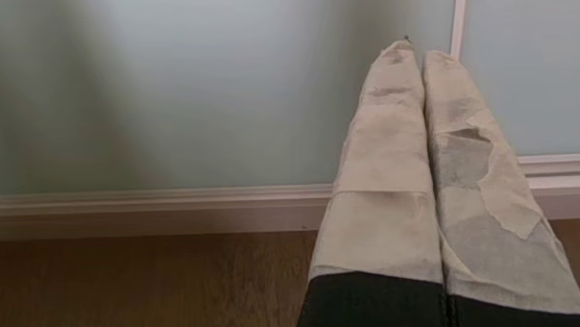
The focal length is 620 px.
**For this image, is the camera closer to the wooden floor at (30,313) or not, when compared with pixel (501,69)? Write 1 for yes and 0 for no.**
0

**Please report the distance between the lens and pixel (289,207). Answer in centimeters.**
The depth is 90.7 centimeters.

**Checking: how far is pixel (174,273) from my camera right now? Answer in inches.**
Approximately 36.6 inches.

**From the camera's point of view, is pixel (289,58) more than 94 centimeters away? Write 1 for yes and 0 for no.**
0

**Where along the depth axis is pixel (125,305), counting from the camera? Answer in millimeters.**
About 905 millimeters from the camera.

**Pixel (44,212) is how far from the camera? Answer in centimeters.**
Its depth is about 93.8 centimeters.

